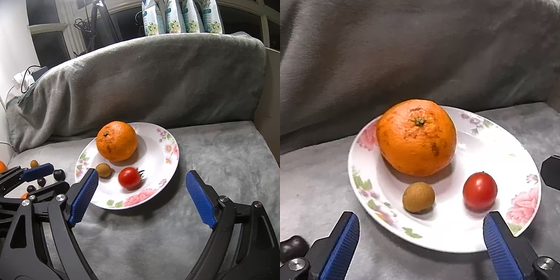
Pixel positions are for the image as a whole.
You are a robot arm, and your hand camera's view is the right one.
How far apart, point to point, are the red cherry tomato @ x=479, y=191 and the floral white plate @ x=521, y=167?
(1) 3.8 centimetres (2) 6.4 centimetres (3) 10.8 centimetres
2
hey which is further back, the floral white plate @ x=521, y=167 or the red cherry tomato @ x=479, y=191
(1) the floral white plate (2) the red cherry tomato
1
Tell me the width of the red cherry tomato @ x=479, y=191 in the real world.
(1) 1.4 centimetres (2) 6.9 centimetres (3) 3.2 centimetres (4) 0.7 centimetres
3
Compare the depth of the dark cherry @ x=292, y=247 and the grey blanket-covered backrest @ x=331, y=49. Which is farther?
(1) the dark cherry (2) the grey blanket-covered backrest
2
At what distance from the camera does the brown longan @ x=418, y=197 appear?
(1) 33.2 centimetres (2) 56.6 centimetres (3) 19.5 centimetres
3
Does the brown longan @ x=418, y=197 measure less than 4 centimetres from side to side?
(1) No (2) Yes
2
